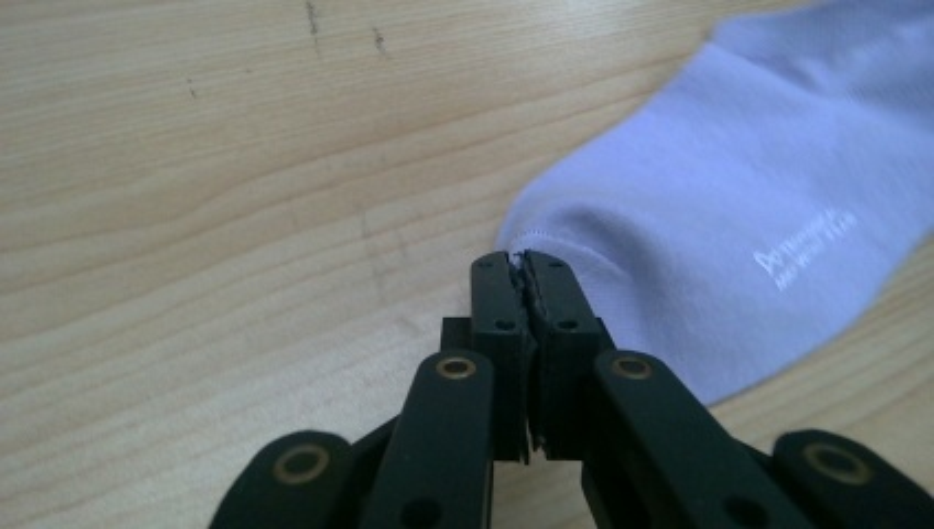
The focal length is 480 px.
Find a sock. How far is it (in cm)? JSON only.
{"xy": [734, 217], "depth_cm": 12.7}
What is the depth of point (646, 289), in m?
0.114
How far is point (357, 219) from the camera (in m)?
0.140
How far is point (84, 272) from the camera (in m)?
0.131
